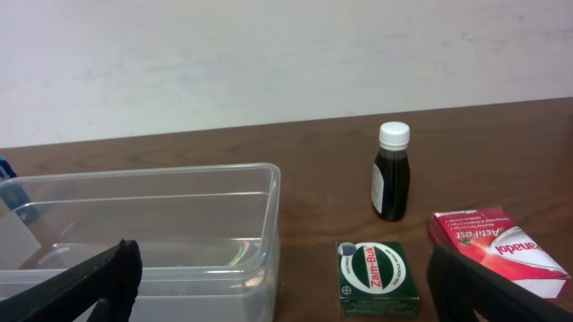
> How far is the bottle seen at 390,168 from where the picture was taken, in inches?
around 12 in
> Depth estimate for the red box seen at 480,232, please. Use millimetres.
around 268 mm
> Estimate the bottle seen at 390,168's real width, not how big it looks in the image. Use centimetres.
around 4 cm
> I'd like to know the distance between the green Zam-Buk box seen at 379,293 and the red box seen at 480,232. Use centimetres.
around 12 cm
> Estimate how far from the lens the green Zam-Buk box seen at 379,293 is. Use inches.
around 9 in
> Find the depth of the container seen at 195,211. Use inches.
around 13 in
